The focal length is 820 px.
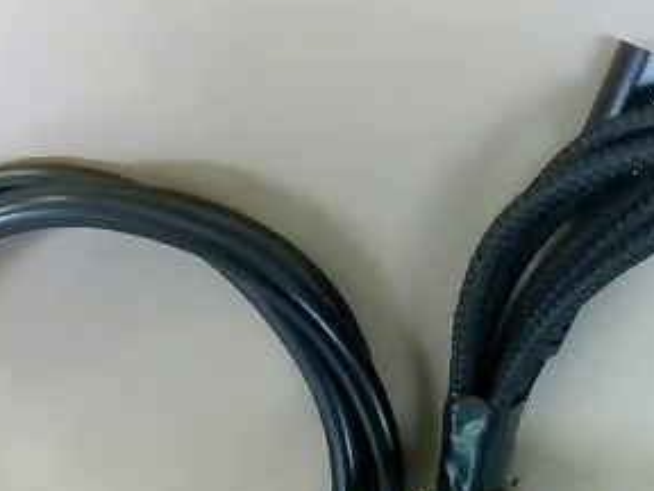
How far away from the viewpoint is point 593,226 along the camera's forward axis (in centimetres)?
12.5

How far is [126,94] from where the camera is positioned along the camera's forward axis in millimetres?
146

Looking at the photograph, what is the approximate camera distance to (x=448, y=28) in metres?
0.132

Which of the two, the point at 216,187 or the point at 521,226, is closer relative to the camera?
the point at 521,226

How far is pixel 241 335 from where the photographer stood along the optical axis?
0.157 meters

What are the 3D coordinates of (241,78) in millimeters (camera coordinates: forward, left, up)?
(141, 15, 29)

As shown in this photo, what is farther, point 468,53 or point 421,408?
point 421,408

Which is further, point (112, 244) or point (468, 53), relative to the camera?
point (112, 244)

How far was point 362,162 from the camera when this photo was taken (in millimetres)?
142

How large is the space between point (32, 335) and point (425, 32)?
0.330ft

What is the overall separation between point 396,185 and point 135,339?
0.062 m

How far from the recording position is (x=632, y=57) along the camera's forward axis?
0.404ft

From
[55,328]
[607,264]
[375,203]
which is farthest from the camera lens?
[55,328]

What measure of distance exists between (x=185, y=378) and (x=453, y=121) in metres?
0.073

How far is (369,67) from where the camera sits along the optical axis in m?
0.137

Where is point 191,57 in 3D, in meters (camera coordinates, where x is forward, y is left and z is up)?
(0.142, 0.024, 0.033)

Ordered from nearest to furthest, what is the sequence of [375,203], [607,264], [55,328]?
[607,264] → [375,203] → [55,328]

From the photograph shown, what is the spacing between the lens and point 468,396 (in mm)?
136

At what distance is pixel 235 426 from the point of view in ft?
0.539

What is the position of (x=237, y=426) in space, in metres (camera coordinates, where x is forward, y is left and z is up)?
(0.164, 0.019, -0.036)

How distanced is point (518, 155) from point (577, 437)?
5.7cm

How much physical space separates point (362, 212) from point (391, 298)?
17 millimetres

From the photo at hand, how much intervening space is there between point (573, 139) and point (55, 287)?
0.341 feet
